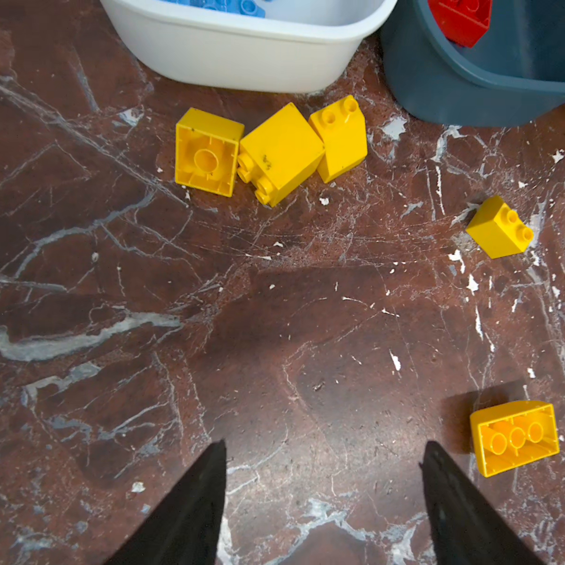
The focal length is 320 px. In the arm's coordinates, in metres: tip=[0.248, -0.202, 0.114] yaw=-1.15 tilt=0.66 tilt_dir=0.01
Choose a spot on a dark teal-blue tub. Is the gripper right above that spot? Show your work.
Dark teal-blue tub: pixel (549, 53)
Spot straight below the gripper: (273, 391)
Gap right in the picture ≈ 0.213 m
Gap up in the picture ≈ 0.238 m
Picture right, in the arm's axes = (cos(yaw), sin(yaw)) = (cos(-1.15), sin(-1.15)) = (0.408, -0.913)
Picture up, in the arm's axes = (-sin(yaw), cos(yaw)) = (0.913, 0.408)
Move = gap right × picture right + gap up × picture up = 0.213 × (0.408, -0.913) + 0.238 × (0.913, 0.408) = (0.304, -0.097) m
New position = tip + move = (0.248, -0.202) + (0.304, -0.097) = (0.552, -0.299) m
Distance to move = √(0.304² + (-0.097)²) = 0.319 m
Lined up (within 0.02 m)? 0.319 ≥ 0.02, so no
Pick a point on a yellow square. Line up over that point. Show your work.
Yellow square: pixel (207, 136)
Spot straight below the gripper: (273, 391)
Gap right in the picture ≈ -0.042 m
Gap up in the picture ≈ 0.129 m
Picture right, in the arm's axes = (cos(yaw), sin(yaw)) = (cos(-1.15), sin(-1.15)) = (0.408, -0.913)
Picture up, in the arm's axes = (-sin(yaw), cos(yaw)) = (0.913, 0.408)
Move = gap right × picture right + gap up × picture up = -0.042 × (0.408, -0.913) + 0.129 × (0.913, 0.408) = (0.101, 0.091) m
New position = tip + move = (0.248, -0.202) + (0.101, 0.091) = (0.349, -0.111) m
Distance to move = √(0.101² + 0.091²) = 0.136 m
Lined up before moving (within 0.02 m)? 0.136 ≥ 0.02, so no
